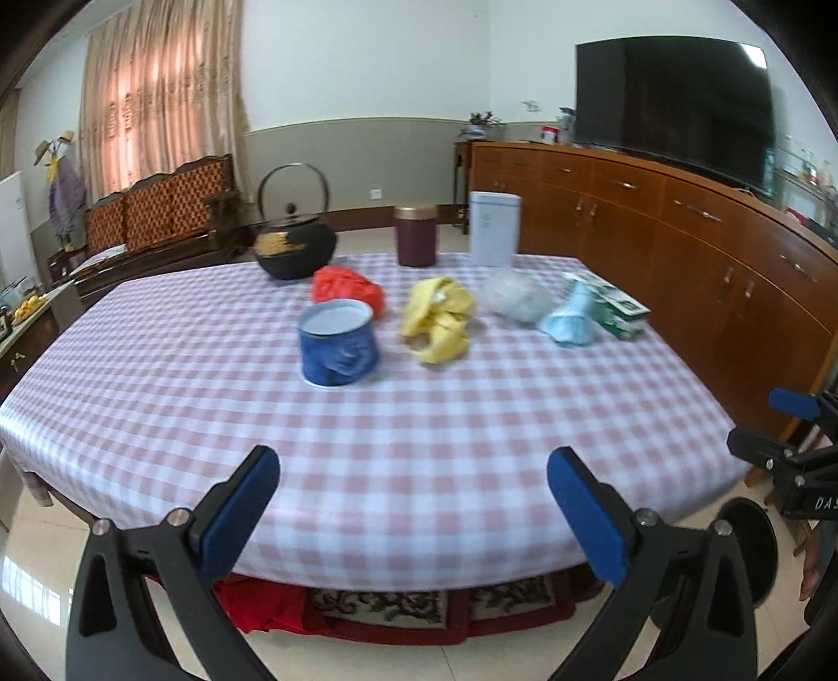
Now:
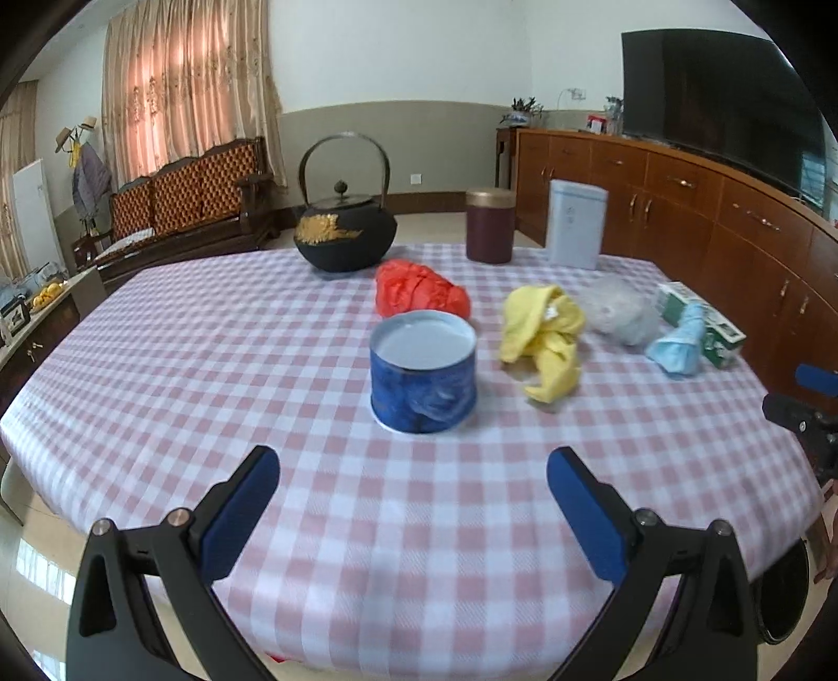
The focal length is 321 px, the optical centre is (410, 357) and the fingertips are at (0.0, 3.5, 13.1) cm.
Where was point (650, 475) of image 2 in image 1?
[522, 416]
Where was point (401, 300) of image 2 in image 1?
[328, 296]
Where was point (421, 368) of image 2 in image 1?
[326, 333]
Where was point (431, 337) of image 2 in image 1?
[340, 316]
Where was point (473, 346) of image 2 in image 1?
[369, 320]
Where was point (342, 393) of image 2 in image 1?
[282, 364]
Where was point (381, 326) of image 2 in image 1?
[306, 311]
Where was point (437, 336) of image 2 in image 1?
[345, 315]
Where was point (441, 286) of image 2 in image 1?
[360, 283]
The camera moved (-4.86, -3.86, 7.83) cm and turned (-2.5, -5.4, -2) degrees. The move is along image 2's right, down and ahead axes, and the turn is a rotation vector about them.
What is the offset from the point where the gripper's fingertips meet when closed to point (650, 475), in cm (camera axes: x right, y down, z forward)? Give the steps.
In image 1: (522, 416)
Lens distortion: too large to triangulate
Estimated depth ≈ 15.9 cm
Right of the camera ≈ 16.1 cm
Down from the camera ≈ 7.9 cm
From the fingertips = (right, down, depth) − fingertips = (16.1, 7.9, 15.9) − (0.0, 3.5, 13.1) = (16.1, 4.4, 2.8) cm
Between the fingers? no
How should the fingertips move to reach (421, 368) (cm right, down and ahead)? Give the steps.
In image 1: (326, 333)
Lens distortion: small
Corrected for the turn = (326, 333) rotated by (2.5, 5.4, 2) degrees = (358, 317)
Disparity in x = 358 − 421 = -63 px
Pixels from centre = 358 − 410 = -52 px
Depth = (focal length × move right − pixels from centre × move ahead) / disparity = (321 × (-4.86) − (-52) × 7.83) / (-63) = (-1560.06 − (-407.16)) / (-63) = -1152.9 / (-63) = 18.3 cm
Right of the camera = (x − centre x) × depth / focal length = (421 − 410) × 18.3 / 321 = 0.6 cm
Down from the camera = (y − centre y) × depth / focal length = (368 − 357) × 18.3 / 321 = 0.6 cm
From the fingertips = (right, down, depth) − fingertips = (0.6, 0.6, 18.3) − (0.0, 3.5, 13.1) = (0.6, -2.9, 5.2) cm
Between the fingers? no
